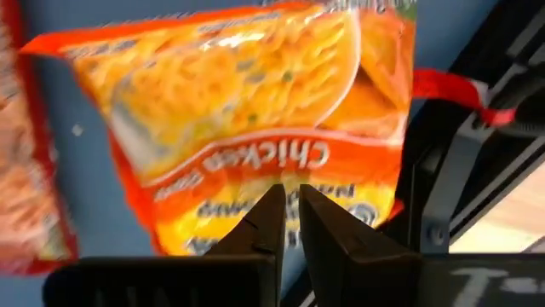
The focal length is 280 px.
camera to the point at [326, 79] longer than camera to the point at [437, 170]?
no
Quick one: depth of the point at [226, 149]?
110 mm
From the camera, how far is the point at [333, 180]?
116 mm
